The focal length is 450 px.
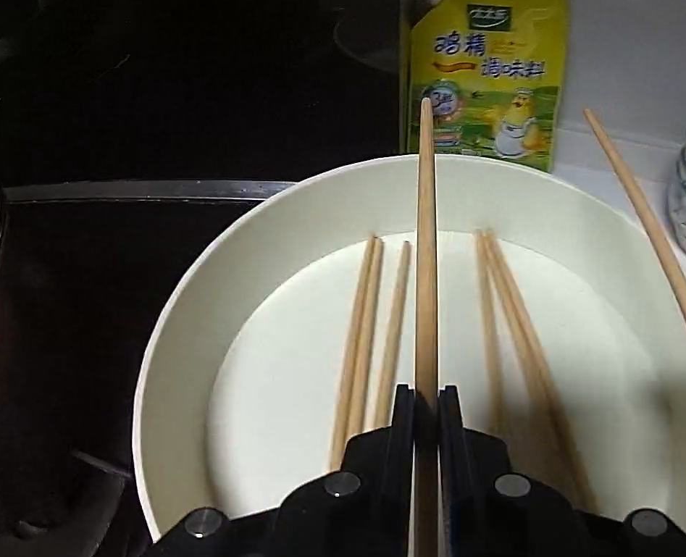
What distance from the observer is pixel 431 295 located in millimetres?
141

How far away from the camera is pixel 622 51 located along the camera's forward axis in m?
0.278

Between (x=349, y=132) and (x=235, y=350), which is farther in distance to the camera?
(x=349, y=132)

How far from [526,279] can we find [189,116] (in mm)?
287

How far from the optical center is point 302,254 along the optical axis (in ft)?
0.924

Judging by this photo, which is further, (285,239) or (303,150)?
(303,150)

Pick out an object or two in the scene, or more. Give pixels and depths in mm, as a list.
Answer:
- white plate (173, 324): 212 mm
- yellow seasoning pouch (488, 74): 313 mm

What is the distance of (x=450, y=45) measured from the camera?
0.991ft

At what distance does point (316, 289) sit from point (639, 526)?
235 millimetres

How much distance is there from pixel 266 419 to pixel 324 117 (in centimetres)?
21.0

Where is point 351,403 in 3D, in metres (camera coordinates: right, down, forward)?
(0.003, 0.066, 0.228)

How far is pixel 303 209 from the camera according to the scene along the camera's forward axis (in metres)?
0.264

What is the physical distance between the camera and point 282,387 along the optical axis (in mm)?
241

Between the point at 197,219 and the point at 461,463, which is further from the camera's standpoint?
the point at 197,219

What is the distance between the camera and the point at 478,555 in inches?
2.48

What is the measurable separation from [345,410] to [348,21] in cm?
23.3

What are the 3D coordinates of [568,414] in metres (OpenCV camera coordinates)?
(0.120, 0.075, 0.210)

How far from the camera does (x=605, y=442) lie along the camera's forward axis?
0.196 meters
